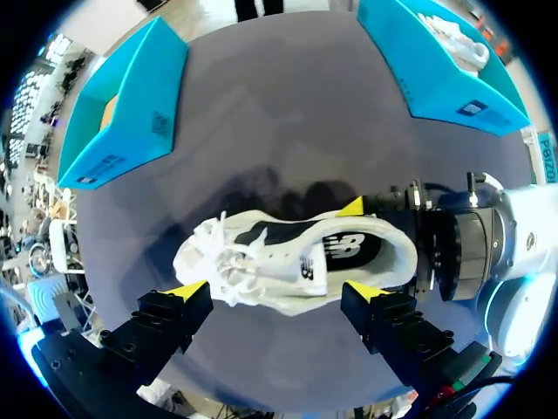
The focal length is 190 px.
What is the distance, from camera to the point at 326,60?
22.7 centimetres

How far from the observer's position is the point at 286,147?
0.802 feet

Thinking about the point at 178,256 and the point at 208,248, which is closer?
the point at 208,248

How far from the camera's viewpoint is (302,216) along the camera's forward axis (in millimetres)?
244

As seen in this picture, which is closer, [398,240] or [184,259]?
[398,240]

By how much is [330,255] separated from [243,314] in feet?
0.567

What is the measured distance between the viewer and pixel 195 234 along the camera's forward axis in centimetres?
20.1

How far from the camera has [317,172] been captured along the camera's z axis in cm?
23.9

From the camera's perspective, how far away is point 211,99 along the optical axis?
0.261m

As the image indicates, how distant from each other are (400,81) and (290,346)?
48.3 cm

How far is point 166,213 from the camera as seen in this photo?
0.916 ft

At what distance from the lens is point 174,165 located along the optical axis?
0.274m

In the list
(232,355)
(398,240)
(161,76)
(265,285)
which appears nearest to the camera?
(398,240)

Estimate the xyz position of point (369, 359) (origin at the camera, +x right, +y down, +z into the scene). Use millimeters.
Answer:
(169, 268, 229)

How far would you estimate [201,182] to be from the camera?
266 millimetres

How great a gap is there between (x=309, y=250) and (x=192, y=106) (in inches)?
12.27

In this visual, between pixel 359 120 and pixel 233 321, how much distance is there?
374 millimetres

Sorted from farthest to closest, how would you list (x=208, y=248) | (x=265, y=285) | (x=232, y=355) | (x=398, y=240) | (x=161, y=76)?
(x=232, y=355)
(x=161, y=76)
(x=208, y=248)
(x=265, y=285)
(x=398, y=240)

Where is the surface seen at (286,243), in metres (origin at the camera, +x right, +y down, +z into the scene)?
(0.008, 0.025, 0.159)

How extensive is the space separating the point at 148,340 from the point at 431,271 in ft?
0.718

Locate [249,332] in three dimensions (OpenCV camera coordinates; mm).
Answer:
(-47, 198, 262)

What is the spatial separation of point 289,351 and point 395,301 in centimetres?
27.6

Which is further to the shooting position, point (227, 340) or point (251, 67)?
point (227, 340)
